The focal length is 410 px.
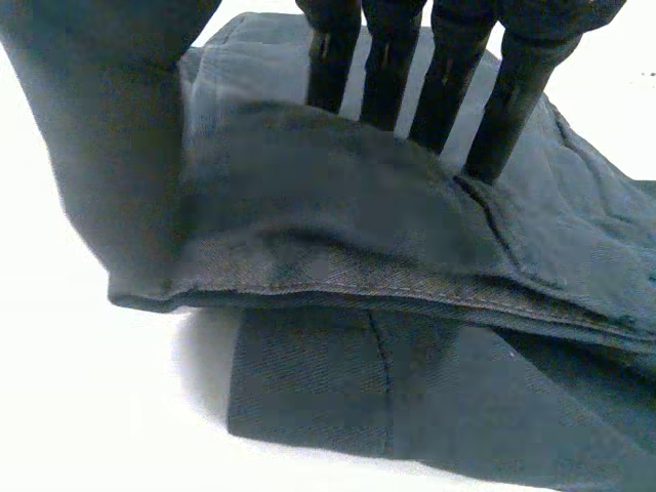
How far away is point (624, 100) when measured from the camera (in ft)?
1.644

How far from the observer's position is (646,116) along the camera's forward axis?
49.6 centimetres

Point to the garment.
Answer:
(409, 256)

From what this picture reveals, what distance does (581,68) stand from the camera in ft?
1.674
